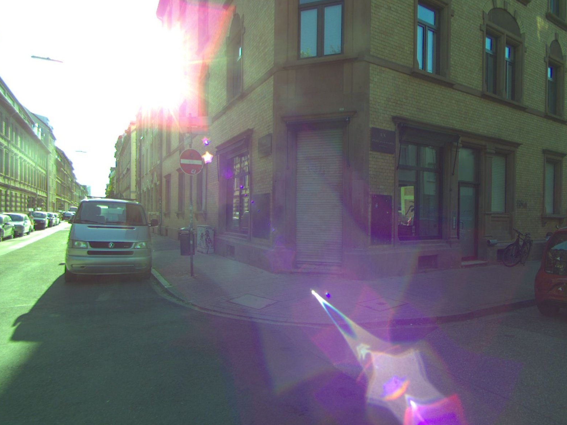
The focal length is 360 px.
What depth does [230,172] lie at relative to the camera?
12380 millimetres

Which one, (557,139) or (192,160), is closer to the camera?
(192,160)

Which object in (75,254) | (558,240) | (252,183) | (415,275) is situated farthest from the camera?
(252,183)

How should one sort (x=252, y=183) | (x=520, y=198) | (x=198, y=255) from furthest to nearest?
1. (x=520, y=198)
2. (x=198, y=255)
3. (x=252, y=183)

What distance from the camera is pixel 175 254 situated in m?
10.7

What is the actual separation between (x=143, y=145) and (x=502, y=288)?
31.2 m

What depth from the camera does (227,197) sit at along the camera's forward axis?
489 inches

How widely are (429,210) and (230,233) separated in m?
5.88

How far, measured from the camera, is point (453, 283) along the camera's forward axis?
7421 millimetres

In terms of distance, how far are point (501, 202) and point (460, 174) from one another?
216cm

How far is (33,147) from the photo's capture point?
47594 mm

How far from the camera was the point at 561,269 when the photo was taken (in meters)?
5.73

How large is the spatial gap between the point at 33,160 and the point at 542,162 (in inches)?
2182

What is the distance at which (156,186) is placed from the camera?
23.8m

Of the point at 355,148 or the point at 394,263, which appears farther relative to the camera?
the point at 394,263

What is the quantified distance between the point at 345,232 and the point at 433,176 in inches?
146

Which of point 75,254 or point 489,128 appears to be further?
point 489,128

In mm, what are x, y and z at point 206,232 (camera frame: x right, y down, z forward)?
(-2773, 674, 12550)

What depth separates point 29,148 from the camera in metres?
45.5

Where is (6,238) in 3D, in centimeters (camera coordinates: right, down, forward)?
(-1361, 123, 1669)

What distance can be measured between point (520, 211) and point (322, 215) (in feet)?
25.7

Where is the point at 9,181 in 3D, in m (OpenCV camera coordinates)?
(-28.10, -3.04, 34.96)

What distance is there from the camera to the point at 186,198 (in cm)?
1655
